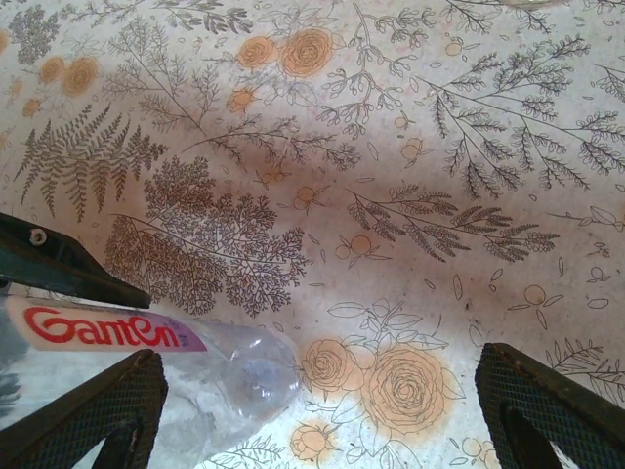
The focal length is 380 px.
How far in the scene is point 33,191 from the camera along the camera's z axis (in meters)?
0.313

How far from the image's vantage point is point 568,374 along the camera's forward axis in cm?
16.8

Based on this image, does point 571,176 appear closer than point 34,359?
No

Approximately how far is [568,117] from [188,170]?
231 millimetres

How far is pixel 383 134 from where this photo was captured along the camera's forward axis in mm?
226

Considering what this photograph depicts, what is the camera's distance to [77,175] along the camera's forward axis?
0.986 feet

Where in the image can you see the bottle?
(211, 386)

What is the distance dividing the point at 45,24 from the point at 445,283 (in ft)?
1.445

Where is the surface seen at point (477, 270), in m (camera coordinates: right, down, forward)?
(0.082, 0.016, 0.190)

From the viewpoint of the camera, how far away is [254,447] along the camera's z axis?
20.3cm

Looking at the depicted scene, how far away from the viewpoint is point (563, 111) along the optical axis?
0.196 m

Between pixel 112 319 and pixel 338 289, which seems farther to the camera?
pixel 338 289

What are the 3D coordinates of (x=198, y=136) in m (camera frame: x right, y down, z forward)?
(-0.082, -0.073, 0.271)

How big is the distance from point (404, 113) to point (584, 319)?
14.1 centimetres

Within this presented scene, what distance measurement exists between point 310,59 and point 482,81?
0.368 feet

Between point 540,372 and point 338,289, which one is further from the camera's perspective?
point 338,289

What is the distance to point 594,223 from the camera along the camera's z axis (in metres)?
0.179

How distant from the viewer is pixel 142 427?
8.5 centimetres
